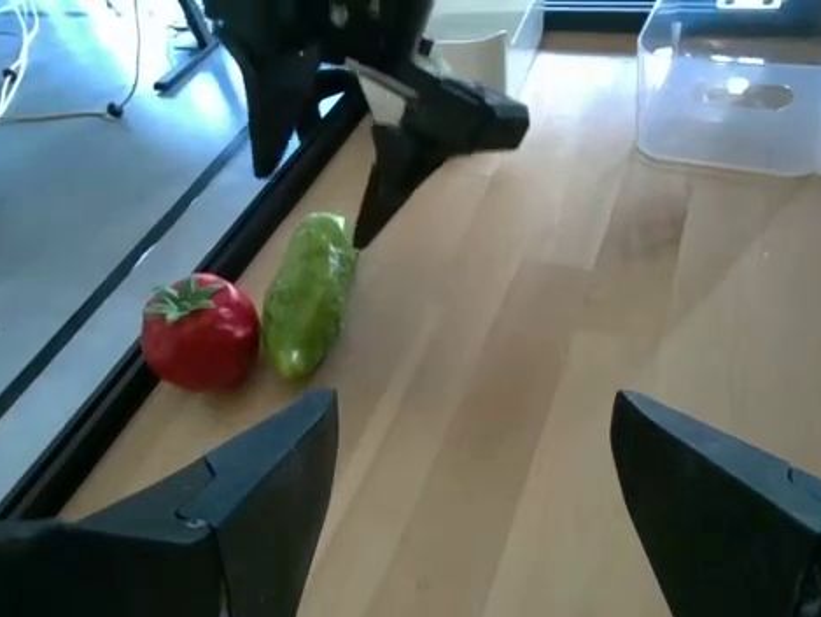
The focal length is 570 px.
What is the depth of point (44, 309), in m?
1.72
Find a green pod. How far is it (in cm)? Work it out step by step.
Position in the image: (307, 291)
Opposite edges: (269, 286), (346, 305)
Span in pixels = sqrt((346 - 269)^2 + (305 - 286)^2) = 79 px
Real span: about 4.7 cm
Distance = focal length * real span / span in pixels = 570 * 4.7 / 79 = 33.9 cm
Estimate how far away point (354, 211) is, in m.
0.44
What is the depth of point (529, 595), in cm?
25.2
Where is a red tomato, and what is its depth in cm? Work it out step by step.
Position in the image: (198, 314)
Opposite edges: (200, 274), (200, 391)
Span in pixels = 391 - 274 = 117 px
Real span: about 6.9 cm
Distance = focal length * real span / span in pixels = 570 * 6.9 / 117 = 33.6 cm
